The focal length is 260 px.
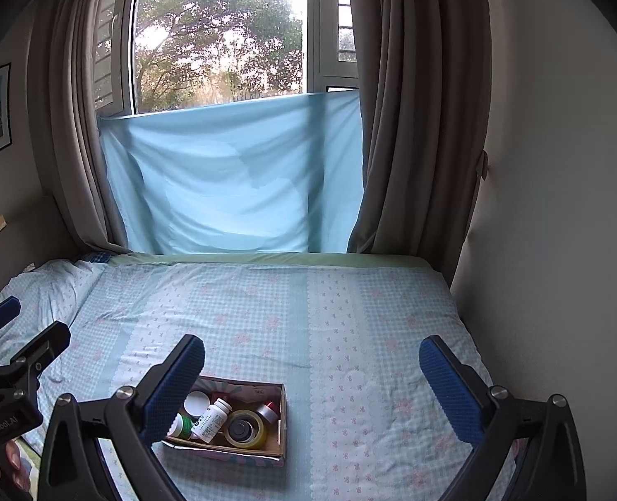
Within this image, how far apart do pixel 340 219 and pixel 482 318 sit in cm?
77.1

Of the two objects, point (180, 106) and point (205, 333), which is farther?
point (180, 106)

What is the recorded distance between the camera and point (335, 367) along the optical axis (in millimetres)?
621

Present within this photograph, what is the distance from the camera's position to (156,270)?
0.931 m

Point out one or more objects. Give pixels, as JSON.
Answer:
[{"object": "wall", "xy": [558, 230]}]

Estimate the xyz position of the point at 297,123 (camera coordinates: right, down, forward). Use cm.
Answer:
(-4.6, -52.0, 94.5)

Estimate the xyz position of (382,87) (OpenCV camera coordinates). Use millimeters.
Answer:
(235, -525, 668)

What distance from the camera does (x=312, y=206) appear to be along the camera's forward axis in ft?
3.834

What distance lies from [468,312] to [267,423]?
885 mm

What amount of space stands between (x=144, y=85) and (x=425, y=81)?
119.5cm

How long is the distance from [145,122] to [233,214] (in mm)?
656

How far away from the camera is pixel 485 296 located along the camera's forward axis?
787 millimetres

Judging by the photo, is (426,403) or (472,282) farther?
(472,282)

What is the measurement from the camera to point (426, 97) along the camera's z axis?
0.673 m

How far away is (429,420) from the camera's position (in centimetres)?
46.4

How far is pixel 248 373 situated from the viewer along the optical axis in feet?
1.978

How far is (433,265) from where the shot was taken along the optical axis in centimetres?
105.2

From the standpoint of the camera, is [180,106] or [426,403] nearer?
[426,403]
